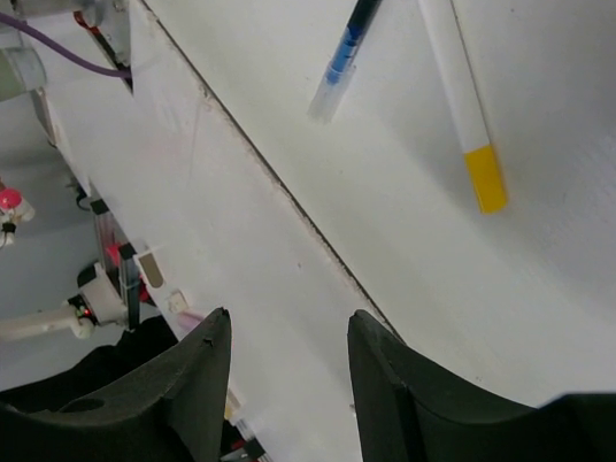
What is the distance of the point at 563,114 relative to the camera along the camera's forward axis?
178 mm

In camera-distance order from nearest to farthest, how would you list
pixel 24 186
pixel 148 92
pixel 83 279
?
pixel 148 92
pixel 24 186
pixel 83 279

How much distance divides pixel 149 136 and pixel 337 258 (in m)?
0.30

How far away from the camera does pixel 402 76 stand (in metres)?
0.23

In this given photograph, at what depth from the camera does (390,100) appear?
0.788ft

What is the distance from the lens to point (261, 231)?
403 millimetres

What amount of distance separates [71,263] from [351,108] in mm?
1640

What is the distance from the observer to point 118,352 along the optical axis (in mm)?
1050

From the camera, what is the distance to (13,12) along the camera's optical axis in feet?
1.39

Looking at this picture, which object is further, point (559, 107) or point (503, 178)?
point (503, 178)

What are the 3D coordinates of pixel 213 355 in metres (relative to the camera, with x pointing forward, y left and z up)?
(0.109, 0.023, -0.030)

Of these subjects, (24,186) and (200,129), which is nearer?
(200,129)

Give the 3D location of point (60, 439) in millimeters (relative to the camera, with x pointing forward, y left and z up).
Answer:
(42, 24, -20)

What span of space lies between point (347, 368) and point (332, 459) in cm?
18.7

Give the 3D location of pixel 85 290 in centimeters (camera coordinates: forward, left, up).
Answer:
(105.5, 53.0, -14.1)

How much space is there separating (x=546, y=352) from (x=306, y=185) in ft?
0.61

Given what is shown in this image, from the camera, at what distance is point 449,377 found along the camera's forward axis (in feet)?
0.29

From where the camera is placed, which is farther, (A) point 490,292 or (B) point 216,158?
(B) point 216,158

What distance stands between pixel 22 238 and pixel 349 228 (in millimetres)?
1371

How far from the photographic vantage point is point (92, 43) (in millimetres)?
543

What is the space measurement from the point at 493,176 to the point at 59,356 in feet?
5.36

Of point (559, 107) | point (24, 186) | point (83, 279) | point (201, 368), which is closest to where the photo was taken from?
point (201, 368)

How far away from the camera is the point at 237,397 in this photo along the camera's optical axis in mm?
717
